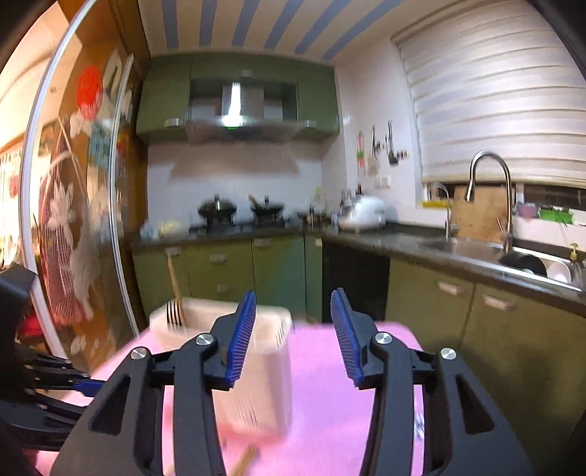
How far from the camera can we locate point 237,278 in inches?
61.03

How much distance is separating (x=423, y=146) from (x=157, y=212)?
2175 millimetres

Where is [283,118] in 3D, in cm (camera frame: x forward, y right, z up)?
(200.4, -7.1, 122.8)

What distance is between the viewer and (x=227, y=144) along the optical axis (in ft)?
6.245

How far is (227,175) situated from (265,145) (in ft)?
1.536

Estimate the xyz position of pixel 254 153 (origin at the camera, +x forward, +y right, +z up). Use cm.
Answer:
(200.6, -34.5, 83.0)

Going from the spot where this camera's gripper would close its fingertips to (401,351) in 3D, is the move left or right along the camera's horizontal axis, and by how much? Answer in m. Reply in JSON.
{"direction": "right", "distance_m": 0.039}

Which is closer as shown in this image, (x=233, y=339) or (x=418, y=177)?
(x=233, y=339)

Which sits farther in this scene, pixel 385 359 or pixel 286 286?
pixel 286 286

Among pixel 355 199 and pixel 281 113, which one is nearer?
pixel 355 199

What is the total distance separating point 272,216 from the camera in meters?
1.825

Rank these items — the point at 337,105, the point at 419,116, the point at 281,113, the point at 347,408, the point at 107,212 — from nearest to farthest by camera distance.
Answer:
1. the point at 347,408
2. the point at 107,212
3. the point at 419,116
4. the point at 337,105
5. the point at 281,113

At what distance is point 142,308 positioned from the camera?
1.339 metres

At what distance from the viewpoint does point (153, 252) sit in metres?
1.313

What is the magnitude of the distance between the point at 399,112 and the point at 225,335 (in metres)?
1.742

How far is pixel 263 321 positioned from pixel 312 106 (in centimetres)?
197.8

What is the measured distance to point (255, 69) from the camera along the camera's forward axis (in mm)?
1499

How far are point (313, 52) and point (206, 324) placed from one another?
2.247 meters

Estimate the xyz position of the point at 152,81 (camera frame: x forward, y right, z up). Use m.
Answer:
(1.218, -1.126, 1.306)

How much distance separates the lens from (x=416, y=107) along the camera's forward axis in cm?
119.5

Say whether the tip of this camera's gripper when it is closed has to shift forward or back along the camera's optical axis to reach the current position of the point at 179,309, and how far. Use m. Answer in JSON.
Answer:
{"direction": "forward", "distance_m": 0.103}

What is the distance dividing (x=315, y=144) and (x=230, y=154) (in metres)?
0.889

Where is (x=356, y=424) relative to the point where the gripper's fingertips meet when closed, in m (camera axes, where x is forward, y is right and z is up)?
(0.074, 0.081, -0.192)

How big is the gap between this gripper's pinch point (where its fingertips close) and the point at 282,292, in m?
1.599

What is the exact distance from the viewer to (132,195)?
143.9 cm

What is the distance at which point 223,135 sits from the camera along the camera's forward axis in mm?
1683

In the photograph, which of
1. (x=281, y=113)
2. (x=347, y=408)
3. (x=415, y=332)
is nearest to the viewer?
(x=347, y=408)
